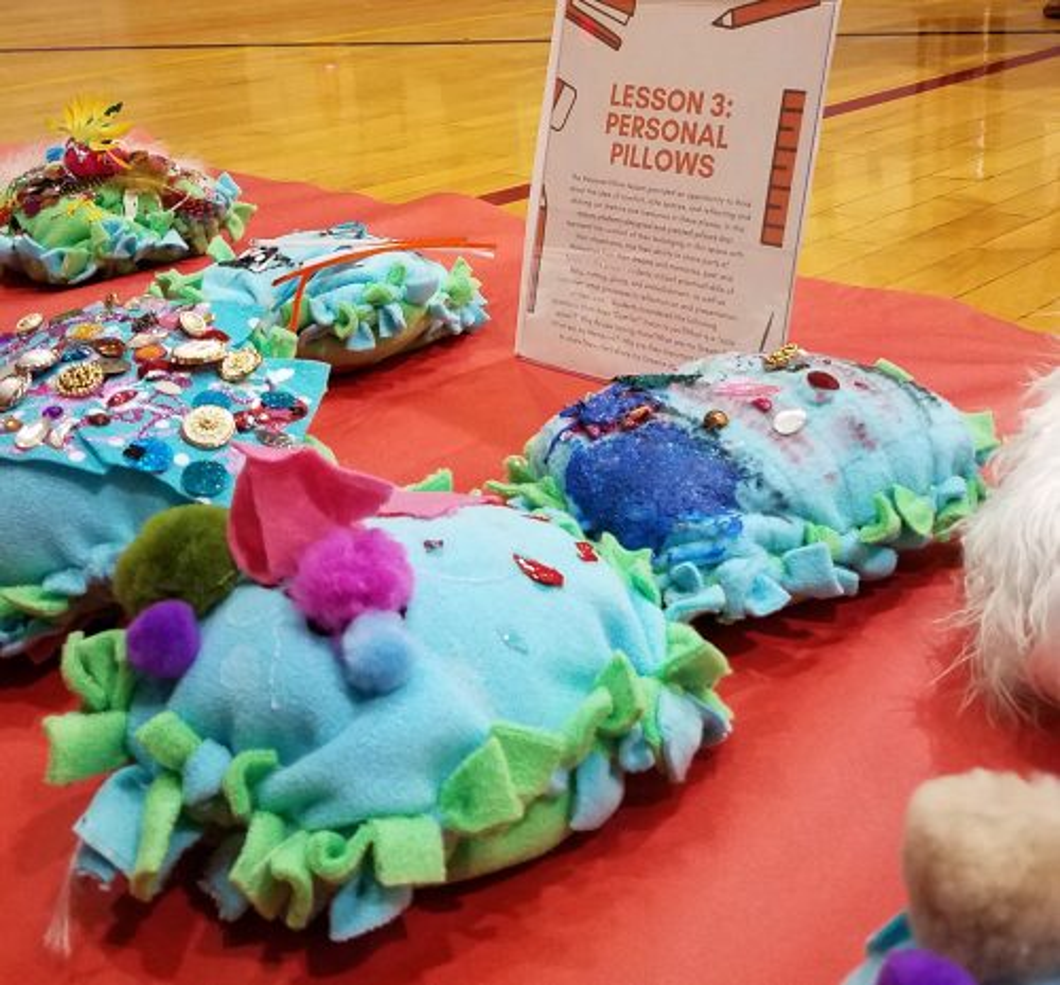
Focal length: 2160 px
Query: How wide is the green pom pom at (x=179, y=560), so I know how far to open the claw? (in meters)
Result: 0.058 meters
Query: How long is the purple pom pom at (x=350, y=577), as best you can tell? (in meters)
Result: 0.055 meters
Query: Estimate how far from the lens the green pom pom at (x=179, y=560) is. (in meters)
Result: 0.999 meters
